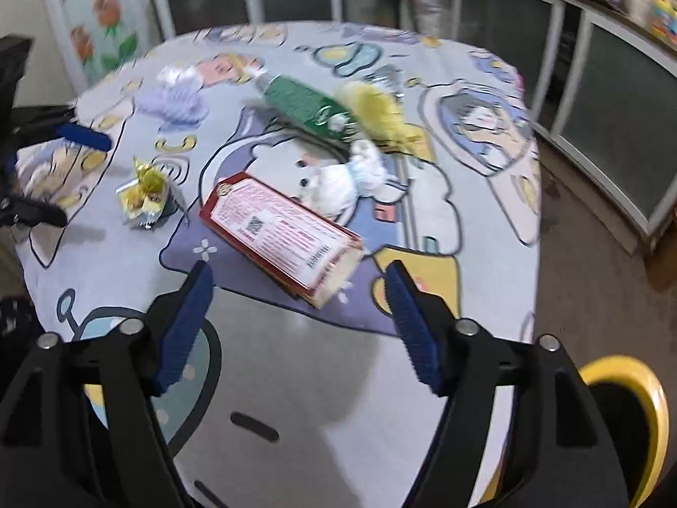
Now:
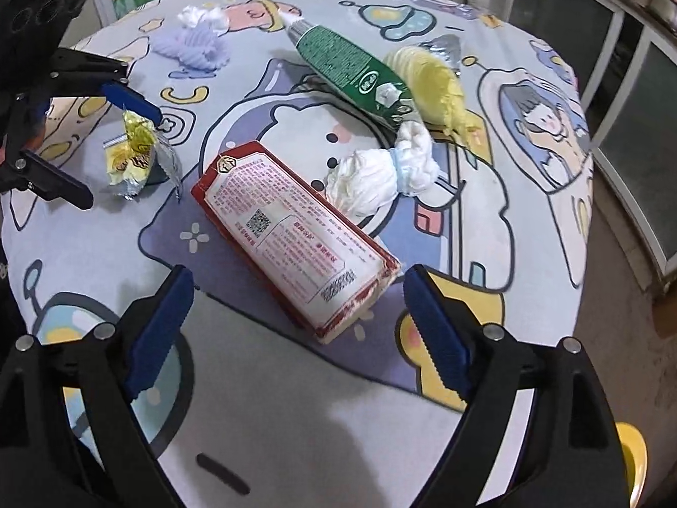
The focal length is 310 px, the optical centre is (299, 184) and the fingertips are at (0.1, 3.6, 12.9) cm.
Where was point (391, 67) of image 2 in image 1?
[339, 101]
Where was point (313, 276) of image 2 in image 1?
[300, 253]
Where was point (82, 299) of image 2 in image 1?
[119, 310]
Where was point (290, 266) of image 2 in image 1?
[282, 250]
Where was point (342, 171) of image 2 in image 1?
[311, 185]
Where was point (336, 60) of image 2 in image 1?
[296, 102]
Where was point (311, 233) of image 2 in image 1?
[294, 225]
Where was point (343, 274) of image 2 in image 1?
[321, 248]
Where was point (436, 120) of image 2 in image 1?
[381, 136]
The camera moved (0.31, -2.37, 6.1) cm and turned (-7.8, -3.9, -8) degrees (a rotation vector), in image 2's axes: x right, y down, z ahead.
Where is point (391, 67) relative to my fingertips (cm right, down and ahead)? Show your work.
Match in image 1: (339, 101)
Lens distortion: too large to triangulate
Estimated depth ≈ 22.3 cm
Right of the camera ≈ 7.2 cm
Down from the camera ≈ -9.1 cm
From the fingertips = (right, down, depth) - fingertips = (7.2, -9.1, 22.3) - (0.1, 3.6, 12.9) = (7.1, -12.7, 9.4) cm
Between the fingers? no
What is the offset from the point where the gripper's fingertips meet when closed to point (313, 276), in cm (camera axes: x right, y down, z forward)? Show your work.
Match in image 1: (300, 253)
Lens distortion: small
Without the rotation = (300, 253) rotated by (7.8, 3.9, 8) degrees = (314, 211)
Disparity in y = 211 - 276 = -65 px
Pixels from centre = 211 - 184 = 27 px
Depth = (focal length · move down - pixels from centre · move ahead) / disparity = (310 · (-2.37) - 27 · 6.1) / (-65) = (-734.7 - 164.7) / (-65) = -899.4 / (-65) = 13.8 cm
Right of the camera = (x - centre x) · depth / focal length = (313 - 299) · 13.8 / 310 = 0.6 cm
Down from the camera = (y - centre y) · depth / focal length = (276 - 184) · 13.8 / 310 = 4.1 cm
From the fingertips = (right, down, depth) - fingertips = (0.6, 4.1, 13.8) - (0.1, 3.6, 12.9) = (0.5, 0.5, 0.9) cm
Between the fingers? maybe
